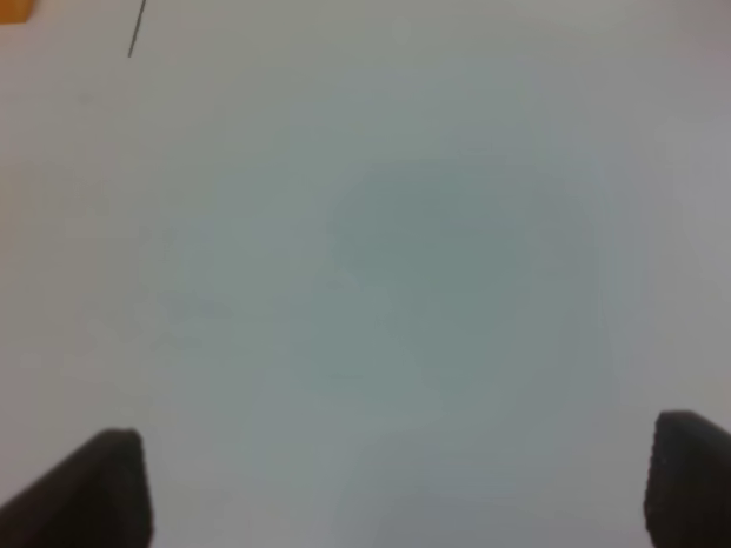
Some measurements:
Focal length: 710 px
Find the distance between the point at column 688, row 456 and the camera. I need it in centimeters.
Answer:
10.7 centimeters.
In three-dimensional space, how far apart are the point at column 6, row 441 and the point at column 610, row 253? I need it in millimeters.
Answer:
348 millimeters.
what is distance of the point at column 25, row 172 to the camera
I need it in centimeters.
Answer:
47.1 centimeters.
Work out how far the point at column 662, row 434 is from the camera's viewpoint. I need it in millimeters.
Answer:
116 millimeters.
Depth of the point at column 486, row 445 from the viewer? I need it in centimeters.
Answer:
36.3 centimeters.
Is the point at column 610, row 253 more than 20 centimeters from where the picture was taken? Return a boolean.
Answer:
True
